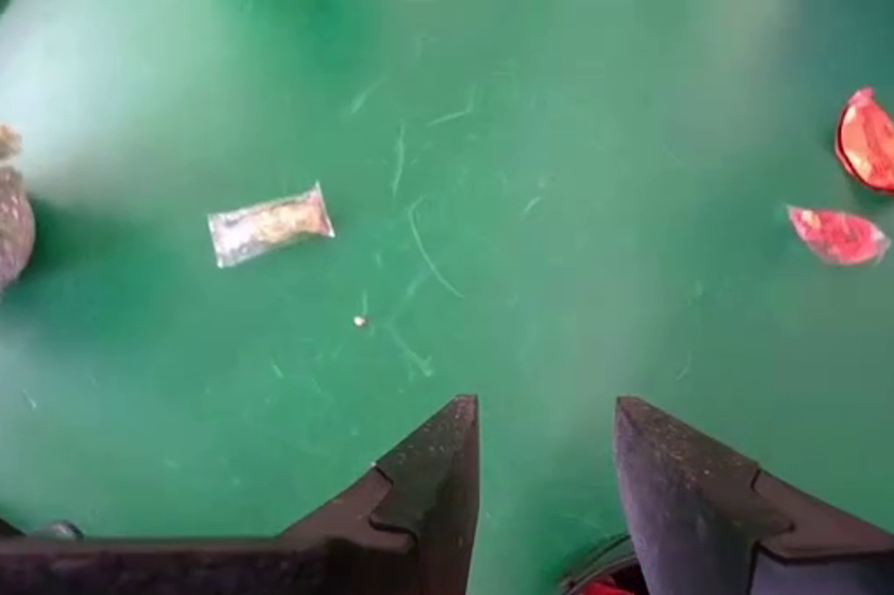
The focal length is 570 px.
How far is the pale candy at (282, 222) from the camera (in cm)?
37.2
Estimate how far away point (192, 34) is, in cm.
39.6
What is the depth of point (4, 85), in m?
0.39
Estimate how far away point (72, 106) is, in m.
0.39
